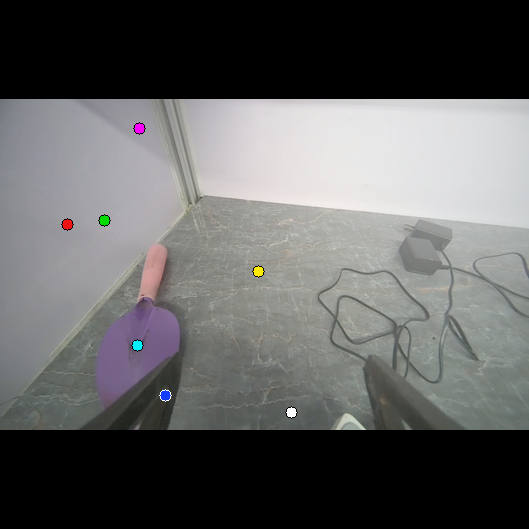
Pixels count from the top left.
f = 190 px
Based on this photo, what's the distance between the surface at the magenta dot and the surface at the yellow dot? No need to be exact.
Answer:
roughly 309 mm
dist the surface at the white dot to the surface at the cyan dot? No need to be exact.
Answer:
roughly 151 mm
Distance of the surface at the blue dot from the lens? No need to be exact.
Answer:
roughly 78 mm
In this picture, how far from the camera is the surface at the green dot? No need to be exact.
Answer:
roughly 276 mm
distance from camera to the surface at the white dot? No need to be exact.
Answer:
roughly 161 mm
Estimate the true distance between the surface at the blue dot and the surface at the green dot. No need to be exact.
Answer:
roughly 302 mm
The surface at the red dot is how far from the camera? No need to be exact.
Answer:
roughly 232 mm
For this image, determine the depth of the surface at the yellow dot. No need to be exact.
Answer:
roughly 275 mm
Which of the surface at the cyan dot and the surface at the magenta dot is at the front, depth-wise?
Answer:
the surface at the cyan dot
